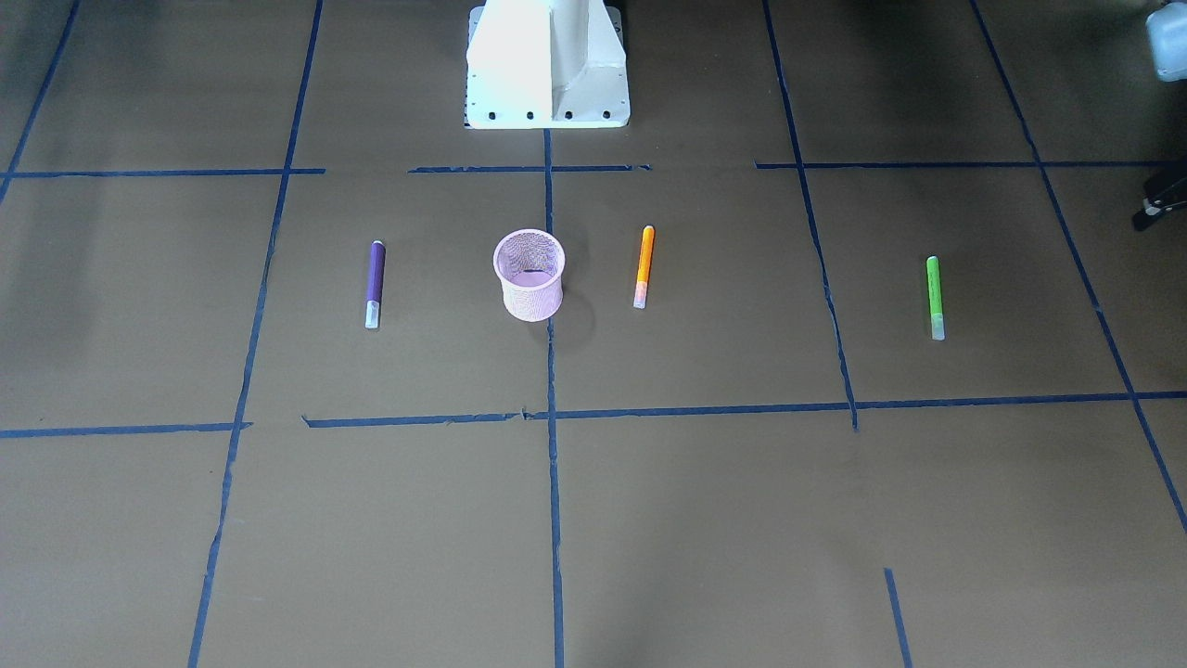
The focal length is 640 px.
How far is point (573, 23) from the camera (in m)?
0.95
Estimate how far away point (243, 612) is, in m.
0.73
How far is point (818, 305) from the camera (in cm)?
92.5
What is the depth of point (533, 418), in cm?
83.7
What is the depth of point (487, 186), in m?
0.98
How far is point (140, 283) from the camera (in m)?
0.89
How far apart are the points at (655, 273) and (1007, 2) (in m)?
0.92
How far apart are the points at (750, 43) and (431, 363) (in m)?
0.79
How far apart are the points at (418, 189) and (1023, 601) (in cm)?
97.0
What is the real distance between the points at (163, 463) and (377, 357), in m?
0.28
